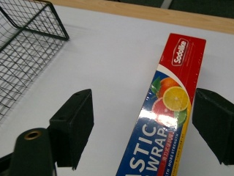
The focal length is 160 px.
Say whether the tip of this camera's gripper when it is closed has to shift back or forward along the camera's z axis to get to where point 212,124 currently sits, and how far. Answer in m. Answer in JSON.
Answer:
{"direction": "back", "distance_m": 0.035}

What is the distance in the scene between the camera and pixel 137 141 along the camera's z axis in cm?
15.8

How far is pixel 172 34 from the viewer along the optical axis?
0.736ft

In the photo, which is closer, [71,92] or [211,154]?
[211,154]

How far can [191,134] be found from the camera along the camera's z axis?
20.5 centimetres

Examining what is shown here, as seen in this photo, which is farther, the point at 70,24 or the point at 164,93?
the point at 70,24

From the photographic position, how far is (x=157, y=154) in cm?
14.9

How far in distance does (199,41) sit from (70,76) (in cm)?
21.1

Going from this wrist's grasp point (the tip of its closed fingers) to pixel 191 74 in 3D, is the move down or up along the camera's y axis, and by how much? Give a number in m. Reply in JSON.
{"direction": "up", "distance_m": 0.023}

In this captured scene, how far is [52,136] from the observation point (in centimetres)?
6.8

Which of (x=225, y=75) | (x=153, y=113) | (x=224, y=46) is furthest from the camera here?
(x=224, y=46)

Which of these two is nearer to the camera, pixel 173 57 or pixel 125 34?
pixel 173 57

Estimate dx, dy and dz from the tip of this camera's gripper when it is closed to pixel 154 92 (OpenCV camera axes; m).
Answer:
(0.026, -0.002, 0.071)

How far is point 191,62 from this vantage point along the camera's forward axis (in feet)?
0.643

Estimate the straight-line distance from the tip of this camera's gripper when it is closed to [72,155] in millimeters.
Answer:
60

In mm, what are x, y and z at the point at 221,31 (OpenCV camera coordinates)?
(209, -112, 301)

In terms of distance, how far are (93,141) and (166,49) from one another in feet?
0.523

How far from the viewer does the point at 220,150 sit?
0.230ft

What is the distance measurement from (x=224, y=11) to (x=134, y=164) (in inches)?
53.98

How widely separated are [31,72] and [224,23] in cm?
39.4

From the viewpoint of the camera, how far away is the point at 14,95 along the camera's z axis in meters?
0.278

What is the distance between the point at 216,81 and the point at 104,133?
7.45 inches

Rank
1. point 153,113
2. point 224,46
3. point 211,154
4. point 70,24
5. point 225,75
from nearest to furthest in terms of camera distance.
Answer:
point 153,113, point 211,154, point 225,75, point 224,46, point 70,24

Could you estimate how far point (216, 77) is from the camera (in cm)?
24.0

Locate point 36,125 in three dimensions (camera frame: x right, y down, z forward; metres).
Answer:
(-0.118, 0.056, 0.245)

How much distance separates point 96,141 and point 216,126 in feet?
0.570

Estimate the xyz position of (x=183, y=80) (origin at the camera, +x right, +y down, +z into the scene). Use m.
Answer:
(0.079, -0.009, 0.184)
